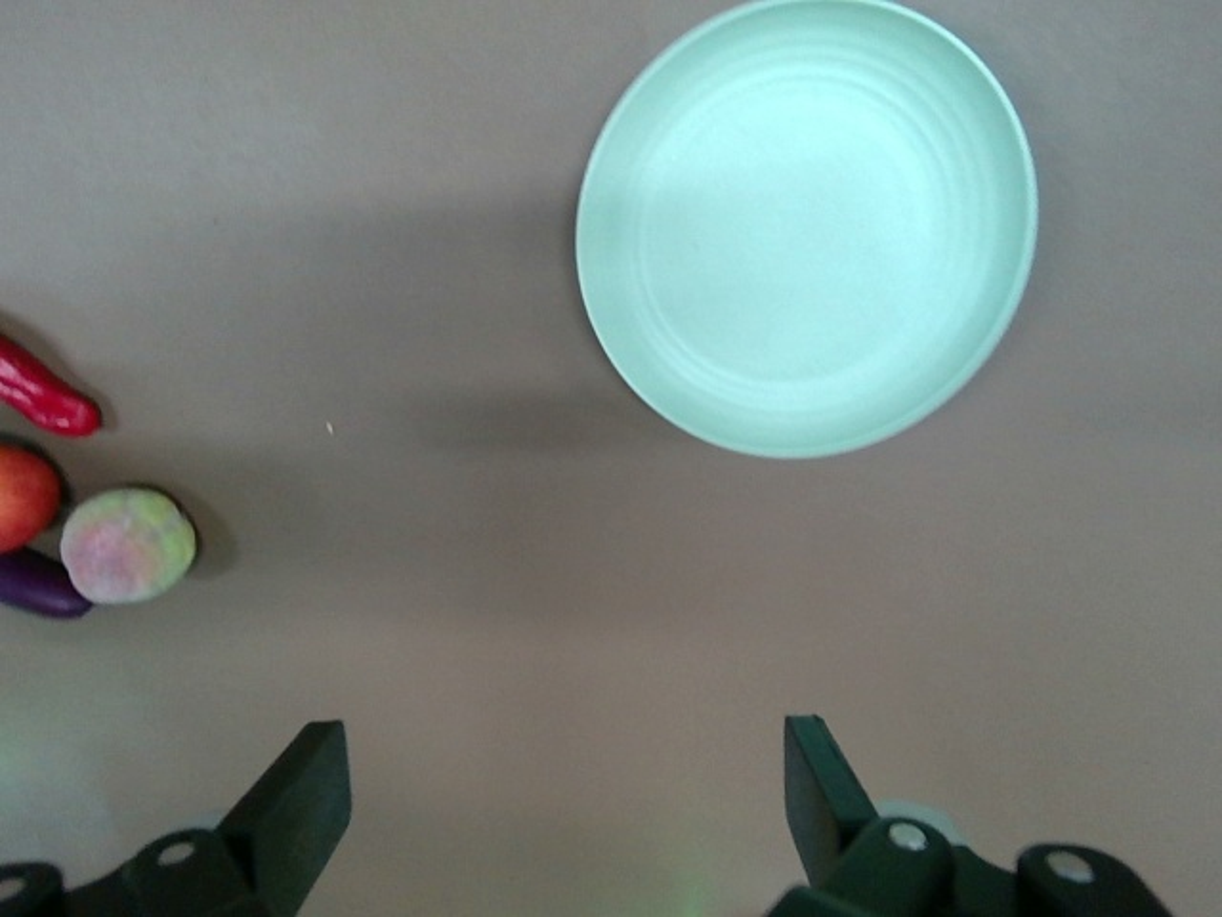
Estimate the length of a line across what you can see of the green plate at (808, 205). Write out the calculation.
True span ≈ 22.3 cm
Opposite edges: (577, 228), (1035, 228)
Apparent span = 1035 − 577 = 458 px
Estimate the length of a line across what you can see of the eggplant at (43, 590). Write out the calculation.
True span ≈ 3.8 cm
Opposite edges: (36, 611), (53, 561)
Apparent span = √((53 − 36)² + (611 − 561)²) = 53 px
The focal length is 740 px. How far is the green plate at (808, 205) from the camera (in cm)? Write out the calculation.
Distance from the camera = focal length × true span ÷ apparent span = 740 × 22.3 ÷ 458 = 36.0 cm
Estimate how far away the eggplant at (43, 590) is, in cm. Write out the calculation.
Distance from the camera = focal length × true span ÷ apparent span = 740 × 3.8 ÷ 53 = 53.1 cm
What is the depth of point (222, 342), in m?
0.470
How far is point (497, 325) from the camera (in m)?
0.436
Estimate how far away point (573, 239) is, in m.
0.409
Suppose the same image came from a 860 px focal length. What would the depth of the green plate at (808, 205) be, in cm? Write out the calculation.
Distance from the camera = focal length × true span ÷ apparent span = 860 × 22.3 ÷ 458 = 41.9 cm
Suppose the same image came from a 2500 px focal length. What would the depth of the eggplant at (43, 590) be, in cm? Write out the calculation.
Distance from the camera = focal length × true span ÷ apparent span = 2500 × 3.8 ÷ 53 = 179.2 cm
